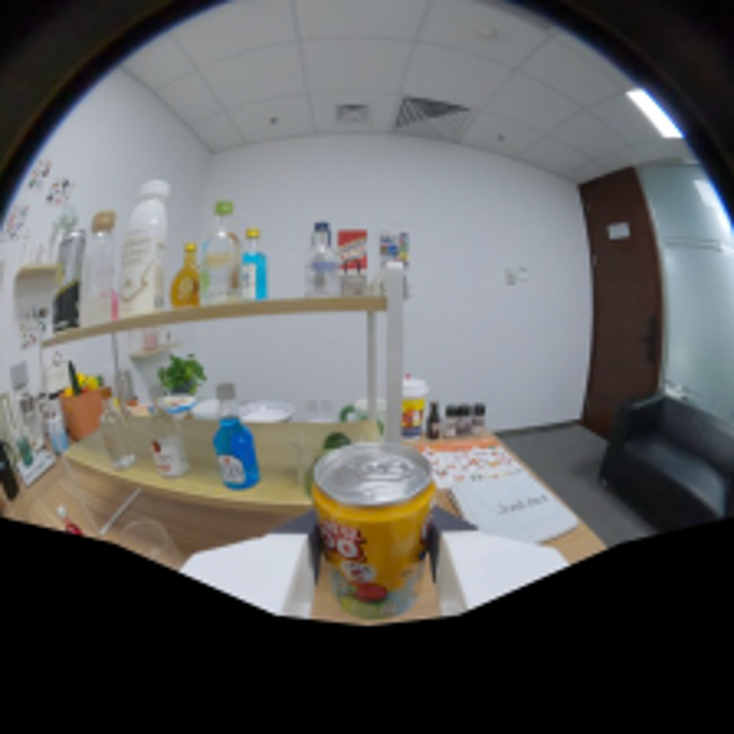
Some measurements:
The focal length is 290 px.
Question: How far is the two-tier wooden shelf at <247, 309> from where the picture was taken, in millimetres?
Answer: I'd estimate 187 millimetres.

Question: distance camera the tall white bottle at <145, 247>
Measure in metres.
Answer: Estimated at 0.189 metres.

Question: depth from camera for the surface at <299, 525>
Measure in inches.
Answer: 3.9 inches or so.

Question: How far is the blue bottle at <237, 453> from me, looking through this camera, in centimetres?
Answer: Maybe 22.8 centimetres.

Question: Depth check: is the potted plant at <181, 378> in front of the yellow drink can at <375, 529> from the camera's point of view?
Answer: nope

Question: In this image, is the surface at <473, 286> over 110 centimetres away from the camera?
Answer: yep

